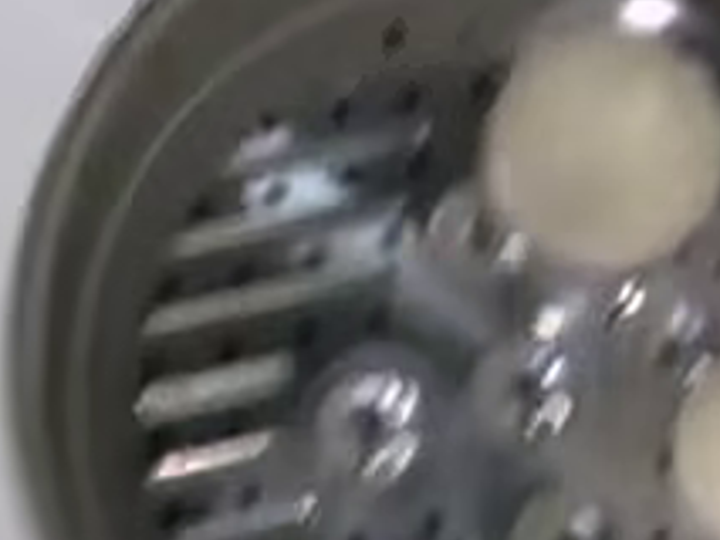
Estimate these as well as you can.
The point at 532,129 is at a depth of 13.7 in.
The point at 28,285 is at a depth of 11.2 in.
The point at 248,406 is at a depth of 13.7 in.
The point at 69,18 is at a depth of 21.3 in.
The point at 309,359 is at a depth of 13.9 in.
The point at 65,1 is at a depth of 21.4 in.
